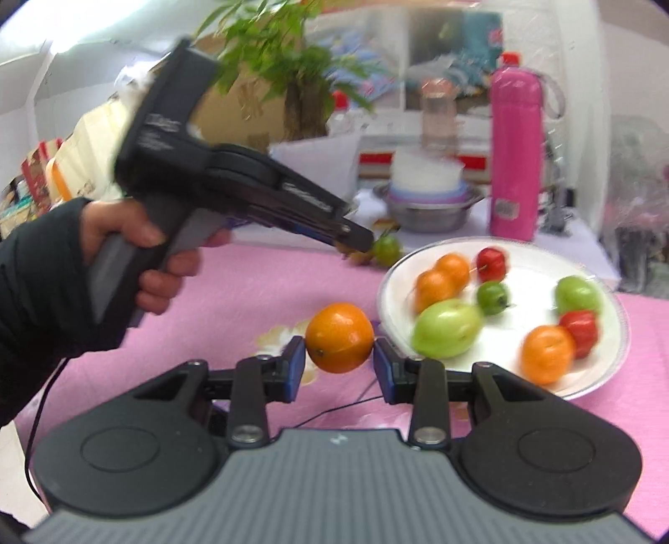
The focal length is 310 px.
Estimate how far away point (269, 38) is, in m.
0.35
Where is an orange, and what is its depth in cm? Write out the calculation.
Location: (339, 336)
Edges: (322, 309), (357, 367)
Apparent span = √((357 - 322)² + (367 - 309)²) = 68 px
Real span ≈ 3.1 cm
Distance from the camera = focal length × real span / apparent span = 310 × 3.1 / 68 = 14.1 cm
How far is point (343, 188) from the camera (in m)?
0.38
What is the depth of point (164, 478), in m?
0.04
